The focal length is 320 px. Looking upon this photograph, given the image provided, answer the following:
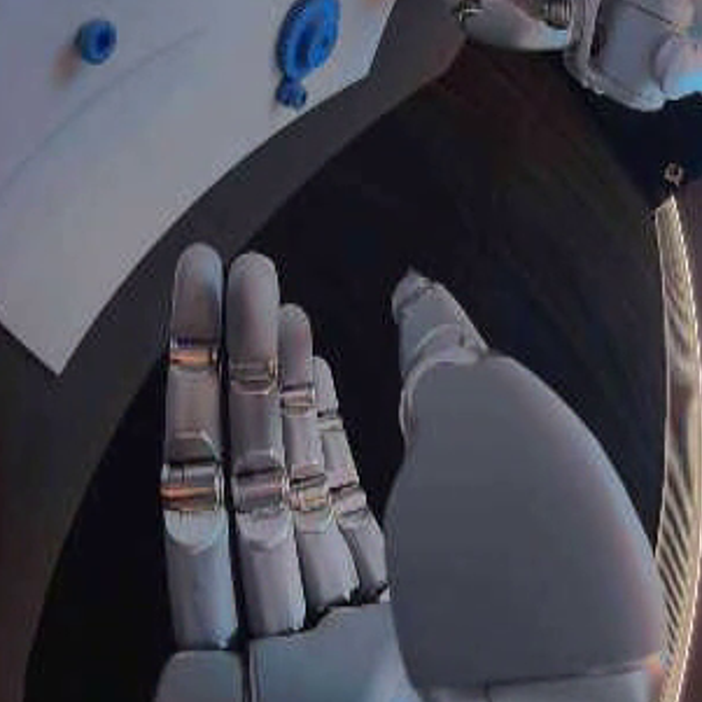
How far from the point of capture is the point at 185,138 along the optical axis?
18.0cm

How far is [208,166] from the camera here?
219mm

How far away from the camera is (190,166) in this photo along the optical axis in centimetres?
20.0

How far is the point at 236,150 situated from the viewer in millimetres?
238
